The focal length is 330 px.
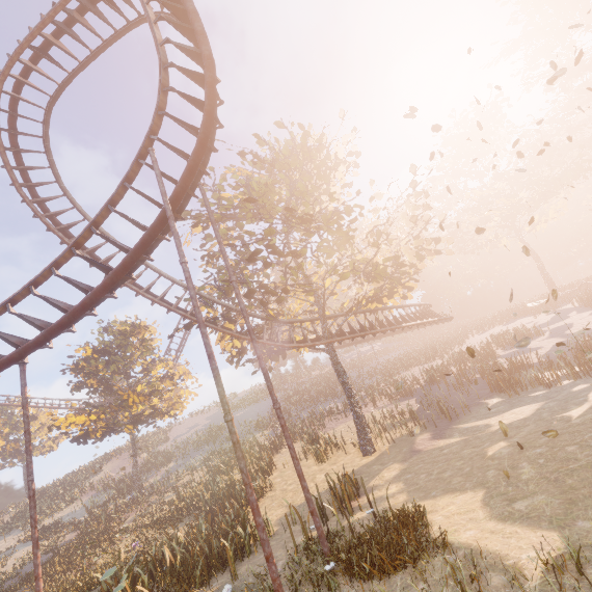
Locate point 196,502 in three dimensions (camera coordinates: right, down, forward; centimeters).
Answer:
(-656, 1371, 2258)

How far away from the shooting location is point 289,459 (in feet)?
76.2

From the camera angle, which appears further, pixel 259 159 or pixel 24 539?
pixel 24 539

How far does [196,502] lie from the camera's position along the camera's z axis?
22576 mm

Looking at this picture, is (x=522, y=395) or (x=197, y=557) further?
(x=522, y=395)

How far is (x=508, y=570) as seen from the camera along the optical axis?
4895mm

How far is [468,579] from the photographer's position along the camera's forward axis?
5.39m

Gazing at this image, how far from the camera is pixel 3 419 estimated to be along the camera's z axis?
49.4 m

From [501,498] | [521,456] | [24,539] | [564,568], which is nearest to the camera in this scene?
[564,568]

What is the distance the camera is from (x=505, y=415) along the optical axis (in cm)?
1484

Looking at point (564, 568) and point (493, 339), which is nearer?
point (564, 568)

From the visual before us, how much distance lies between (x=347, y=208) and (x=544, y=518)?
12997 millimetres

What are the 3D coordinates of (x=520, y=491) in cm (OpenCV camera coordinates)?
(510, 442, 742)

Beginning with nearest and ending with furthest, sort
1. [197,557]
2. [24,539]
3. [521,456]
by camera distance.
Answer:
[521,456], [197,557], [24,539]

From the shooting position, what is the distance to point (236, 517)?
16.4 meters

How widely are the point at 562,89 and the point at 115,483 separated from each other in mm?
65547

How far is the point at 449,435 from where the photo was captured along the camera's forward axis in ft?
51.0

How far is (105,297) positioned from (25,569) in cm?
2521

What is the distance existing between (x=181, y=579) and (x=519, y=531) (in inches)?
399

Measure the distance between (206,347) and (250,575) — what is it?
268 inches

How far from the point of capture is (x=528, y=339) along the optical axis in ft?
25.8

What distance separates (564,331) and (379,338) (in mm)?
19228

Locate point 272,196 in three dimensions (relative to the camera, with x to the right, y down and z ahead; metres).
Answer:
(-1.32, -5.78, 19.26)
